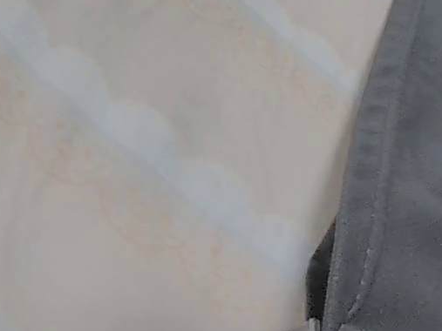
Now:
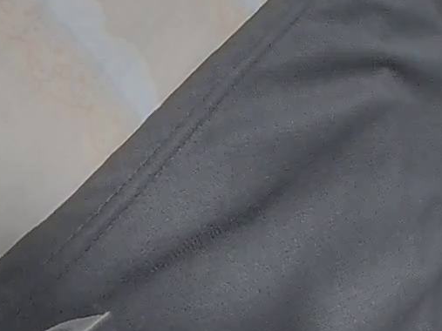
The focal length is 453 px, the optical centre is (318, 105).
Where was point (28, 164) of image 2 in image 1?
[198, 70]
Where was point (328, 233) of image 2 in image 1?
out of view
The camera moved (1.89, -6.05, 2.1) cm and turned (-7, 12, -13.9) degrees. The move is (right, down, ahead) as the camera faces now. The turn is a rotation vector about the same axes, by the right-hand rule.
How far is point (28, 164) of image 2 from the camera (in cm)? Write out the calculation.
Match in image 1: (198, 70)
Lens distortion: too large to triangulate
Depth ≈ 11.8 cm
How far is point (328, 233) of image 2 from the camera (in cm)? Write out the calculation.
Match in image 1: out of view, so can't triangulate
Depth ≈ 19.0 cm
